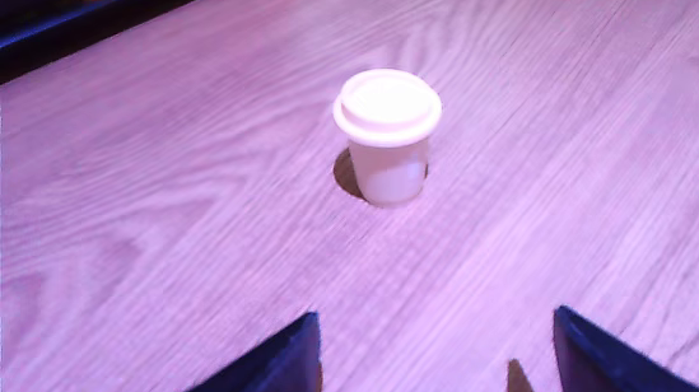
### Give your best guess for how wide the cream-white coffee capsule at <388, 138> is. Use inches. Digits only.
1.2

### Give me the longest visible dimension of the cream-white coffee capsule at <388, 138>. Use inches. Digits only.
1.9

